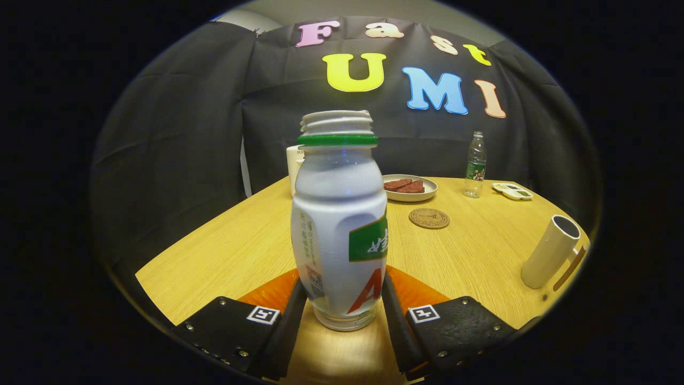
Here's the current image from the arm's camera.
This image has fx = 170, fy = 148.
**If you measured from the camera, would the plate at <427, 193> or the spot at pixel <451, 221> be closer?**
The spot at pixel <451, 221>.

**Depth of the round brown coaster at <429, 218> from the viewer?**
It's 33.8 cm away.

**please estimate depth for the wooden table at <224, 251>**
Maybe 22.2 cm.

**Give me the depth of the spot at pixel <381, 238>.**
8.4 cm from the camera.

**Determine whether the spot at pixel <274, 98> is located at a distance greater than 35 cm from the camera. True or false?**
true

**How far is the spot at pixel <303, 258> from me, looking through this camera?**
I'd estimate 8.9 cm.

